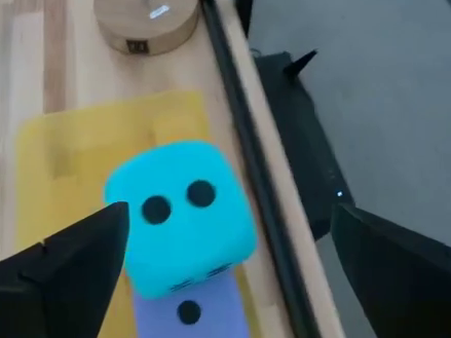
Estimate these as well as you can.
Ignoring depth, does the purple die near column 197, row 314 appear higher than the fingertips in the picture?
No.

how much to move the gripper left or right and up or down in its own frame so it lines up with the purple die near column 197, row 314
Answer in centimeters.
Move 1.3 centimeters to the left and 13.6 centimeters down.

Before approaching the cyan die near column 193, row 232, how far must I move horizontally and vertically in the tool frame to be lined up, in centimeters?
The sideways and vertical offset from the gripper's axis to the cyan die near column 193, row 232 is 1.5 centimeters to the left and 5.0 centimeters down.

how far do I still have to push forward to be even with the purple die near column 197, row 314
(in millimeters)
About 91 millimeters along the axis.

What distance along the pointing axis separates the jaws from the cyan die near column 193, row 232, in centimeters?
The cyan die near column 193, row 232: 6.5 centimeters.

